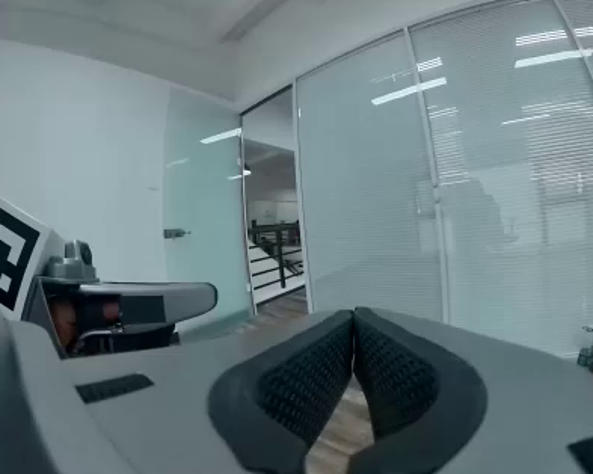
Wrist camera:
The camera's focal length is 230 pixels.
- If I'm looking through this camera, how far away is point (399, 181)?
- 133 cm
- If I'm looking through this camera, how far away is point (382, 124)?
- 135 cm
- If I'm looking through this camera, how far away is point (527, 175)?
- 79 cm
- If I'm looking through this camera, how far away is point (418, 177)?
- 123 cm
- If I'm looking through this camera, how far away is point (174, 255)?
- 216 cm
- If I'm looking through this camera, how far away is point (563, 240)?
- 69 cm
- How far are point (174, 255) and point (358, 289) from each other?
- 168 cm
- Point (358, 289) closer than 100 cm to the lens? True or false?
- false
